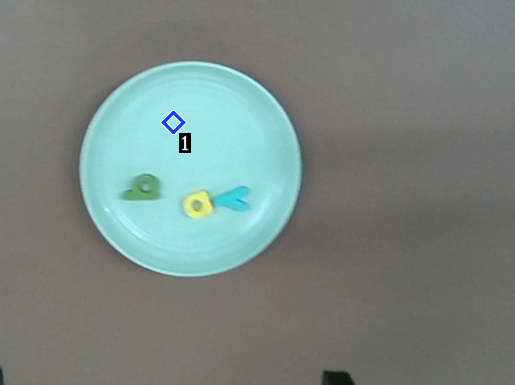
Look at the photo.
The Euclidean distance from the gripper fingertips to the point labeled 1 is 35.5 cm.
